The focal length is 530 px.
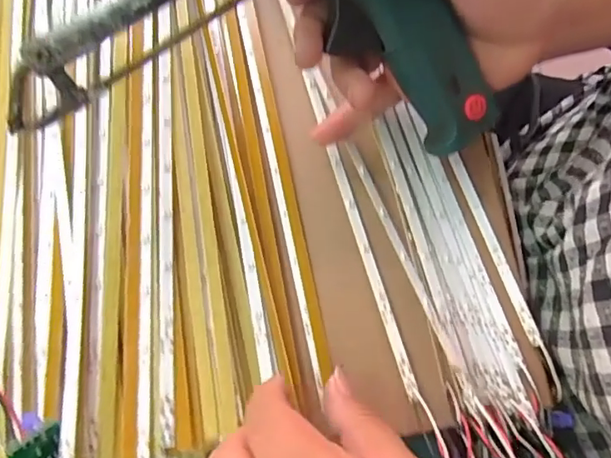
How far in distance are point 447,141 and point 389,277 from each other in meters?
0.075

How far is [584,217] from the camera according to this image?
0.745ft

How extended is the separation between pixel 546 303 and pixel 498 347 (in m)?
0.043

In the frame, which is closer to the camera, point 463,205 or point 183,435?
point 183,435

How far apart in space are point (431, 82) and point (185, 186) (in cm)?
13.3

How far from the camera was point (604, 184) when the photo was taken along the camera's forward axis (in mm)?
215

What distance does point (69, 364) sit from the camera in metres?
0.243

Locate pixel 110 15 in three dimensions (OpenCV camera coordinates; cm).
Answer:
(-7.1, -7.9, 19.8)

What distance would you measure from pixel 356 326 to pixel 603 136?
0.150 metres

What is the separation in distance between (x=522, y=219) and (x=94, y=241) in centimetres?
23.2

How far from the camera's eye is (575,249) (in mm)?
233

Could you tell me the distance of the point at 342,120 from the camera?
0.910 ft

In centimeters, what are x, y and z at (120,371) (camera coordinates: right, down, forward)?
(-8.1, 6.2, 24.7)

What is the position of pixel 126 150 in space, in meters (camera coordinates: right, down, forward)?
(-0.088, -0.040, 0.273)

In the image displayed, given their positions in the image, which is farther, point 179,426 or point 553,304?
point 553,304

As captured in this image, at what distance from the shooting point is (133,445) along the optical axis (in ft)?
0.783

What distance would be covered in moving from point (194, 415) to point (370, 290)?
101mm

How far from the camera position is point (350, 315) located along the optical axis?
27.5 cm

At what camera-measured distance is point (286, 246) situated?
0.941 ft

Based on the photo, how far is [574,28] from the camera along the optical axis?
0.856 feet

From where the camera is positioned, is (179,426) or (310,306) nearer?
(179,426)
